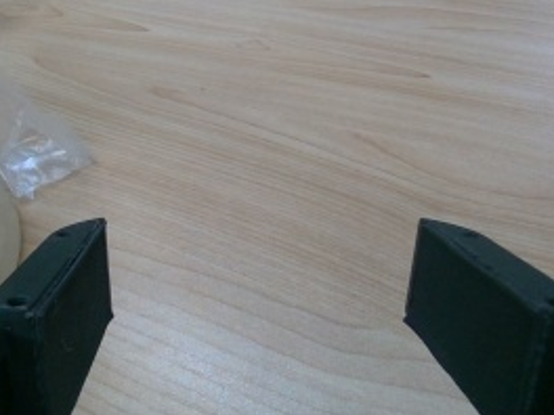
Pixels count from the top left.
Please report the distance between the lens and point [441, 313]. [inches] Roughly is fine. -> 4 in
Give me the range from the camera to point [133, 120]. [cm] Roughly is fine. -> 24 cm
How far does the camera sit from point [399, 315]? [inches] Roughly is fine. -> 7 in
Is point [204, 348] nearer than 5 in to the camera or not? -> Nope
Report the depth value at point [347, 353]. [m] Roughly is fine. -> 0.17 m
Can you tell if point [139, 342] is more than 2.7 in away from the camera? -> Yep
